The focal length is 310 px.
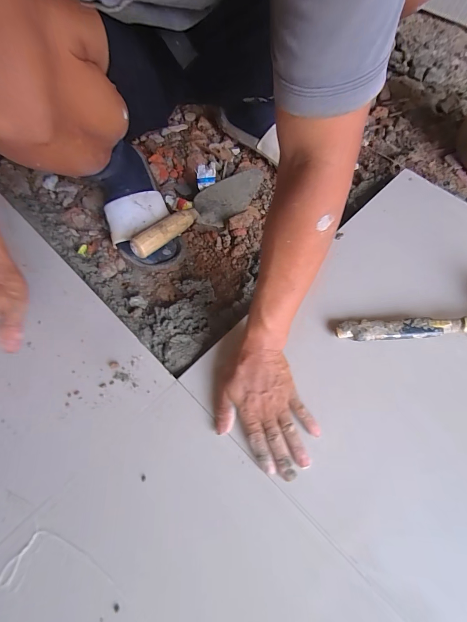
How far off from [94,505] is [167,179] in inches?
22.30

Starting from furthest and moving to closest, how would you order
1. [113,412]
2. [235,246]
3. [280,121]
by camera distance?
[235,246]
[113,412]
[280,121]

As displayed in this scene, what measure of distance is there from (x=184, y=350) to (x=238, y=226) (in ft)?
0.829

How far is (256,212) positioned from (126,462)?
1.511 ft

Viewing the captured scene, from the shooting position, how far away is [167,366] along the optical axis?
1.390 feet

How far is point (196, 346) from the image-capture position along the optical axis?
0.440 meters

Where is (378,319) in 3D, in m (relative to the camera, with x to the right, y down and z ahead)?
(0.210, 0.012, 0.442)

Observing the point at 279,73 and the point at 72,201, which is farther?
the point at 72,201

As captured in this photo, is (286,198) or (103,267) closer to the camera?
(286,198)

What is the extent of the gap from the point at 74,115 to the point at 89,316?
26.1 cm

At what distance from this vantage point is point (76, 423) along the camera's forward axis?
37.7cm

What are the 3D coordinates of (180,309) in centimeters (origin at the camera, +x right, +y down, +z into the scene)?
(-8.2, -0.3, 47.3)

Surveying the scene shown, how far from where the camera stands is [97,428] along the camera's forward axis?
0.377 meters

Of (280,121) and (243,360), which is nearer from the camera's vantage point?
(280,121)

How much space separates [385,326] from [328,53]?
0.331 m

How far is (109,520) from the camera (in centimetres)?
33.2

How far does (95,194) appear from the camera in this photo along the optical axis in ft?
1.943

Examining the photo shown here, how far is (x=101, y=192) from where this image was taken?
1.953 feet

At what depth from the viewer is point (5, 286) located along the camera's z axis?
0.350 m

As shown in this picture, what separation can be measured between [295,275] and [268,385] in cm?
14.0

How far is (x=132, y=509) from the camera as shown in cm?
33.8

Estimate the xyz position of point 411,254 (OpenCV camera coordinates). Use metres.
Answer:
(0.322, -0.102, 0.552)

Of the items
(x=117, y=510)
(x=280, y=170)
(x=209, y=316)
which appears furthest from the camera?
(x=209, y=316)
